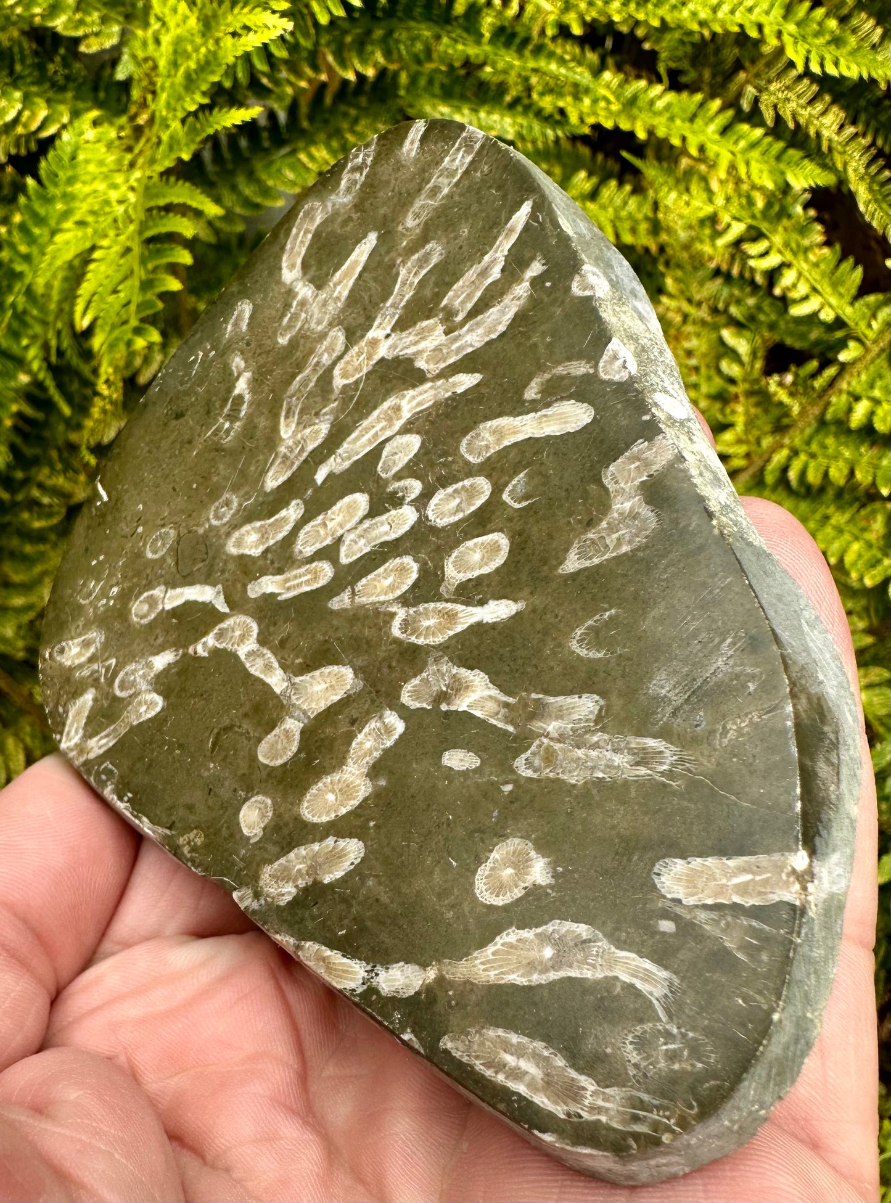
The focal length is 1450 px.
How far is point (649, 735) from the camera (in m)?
0.15
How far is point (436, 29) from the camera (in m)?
0.20
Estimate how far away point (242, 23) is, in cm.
18.6
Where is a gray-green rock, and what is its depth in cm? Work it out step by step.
Location: (475, 663)
Edges: (280, 222), (698, 1161)
Size in pixels = sqrt((698 - 280)**2 + (1161 - 222)**2) = 1028 px
Physical size ~ 11.5 cm
Distance = focal length * physical size / size in pixels = 1450 * 11.5 / 1028 = 16.2 cm
